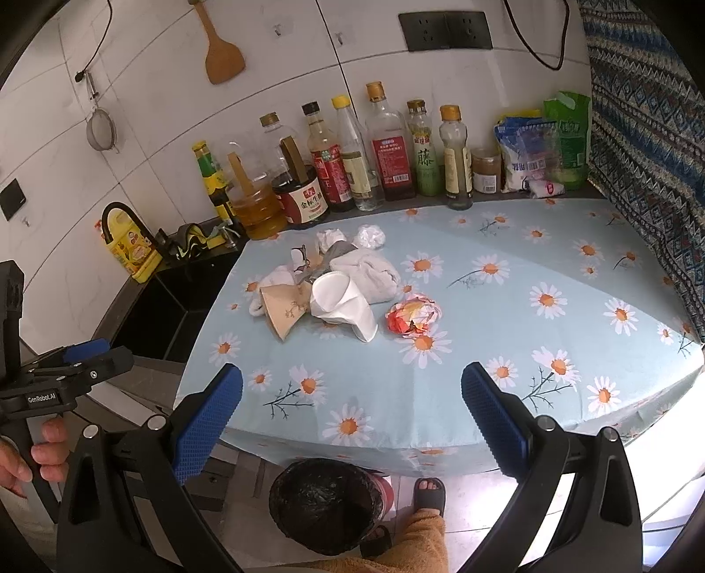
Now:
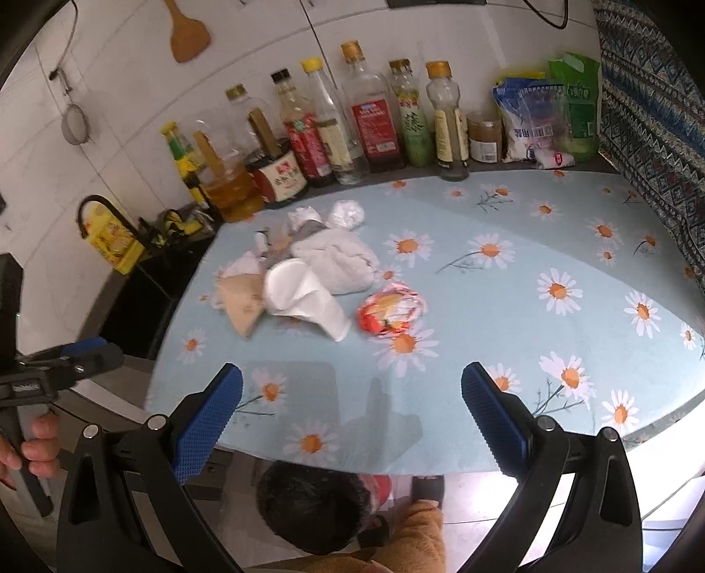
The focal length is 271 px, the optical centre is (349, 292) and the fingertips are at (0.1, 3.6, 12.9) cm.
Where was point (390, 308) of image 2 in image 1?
[415, 311]
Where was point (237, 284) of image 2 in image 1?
[282, 292]
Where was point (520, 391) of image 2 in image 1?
[518, 377]
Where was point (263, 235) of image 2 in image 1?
[299, 251]
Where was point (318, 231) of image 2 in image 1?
[350, 250]
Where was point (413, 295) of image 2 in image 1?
[431, 303]
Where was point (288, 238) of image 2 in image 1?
[320, 255]
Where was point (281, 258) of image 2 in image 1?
[318, 271]
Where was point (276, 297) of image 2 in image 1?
[321, 302]
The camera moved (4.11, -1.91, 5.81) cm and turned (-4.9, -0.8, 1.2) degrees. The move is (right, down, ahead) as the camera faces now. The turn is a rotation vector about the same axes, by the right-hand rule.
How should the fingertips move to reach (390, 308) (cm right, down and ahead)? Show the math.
In image 1: (415, 311)
Lens distortion: small
Corrected for the turn = (415, 311) rotated by (4.9, 0.8, -1.2) degrees = (419, 286)
Shift in x = 419 − 390 = 29 px
Pixels from centre = 419 − 349 = 70 px
Depth = (focal length × move right − pixels from centre × move ahead) / shift = (271 × 4.11 − 70 × 5.81) / 29 = (1113.81 − 406.7) / 29 = 707.11 / 29 = 24.4 cm
Right of the camera = (x − centre x) × depth / focal length = (390 − 349) × 24.4 / 271 = 3.7 cm
Down from the camera = (y − centre y) × depth / focal length = (308 − 292) × 24.4 / 271 = 1.4 cm
Offset = (right, down, depth) − fingertips = (3.7, 1.4, 24.4) − (0.1, 3.6, 12.9) = (3.6, -2.2, 11.5) cm
Is that point where the fingertips would close? no
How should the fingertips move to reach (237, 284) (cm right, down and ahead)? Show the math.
In image 1: (282, 292)
Lens distortion: too large to triangulate
Estimated depth ≈ 29.7 cm
Right of the camera ≈ -13.0 cm
Down from the camera ≈ -0.9 cm
Offset = (right, down, depth) − fingertips = (-13.0, -0.9, 29.7) − (0.1, 3.6, 12.9) = (-13.1, -4.5, 16.8) cm
Is that point where the fingertips would close? no
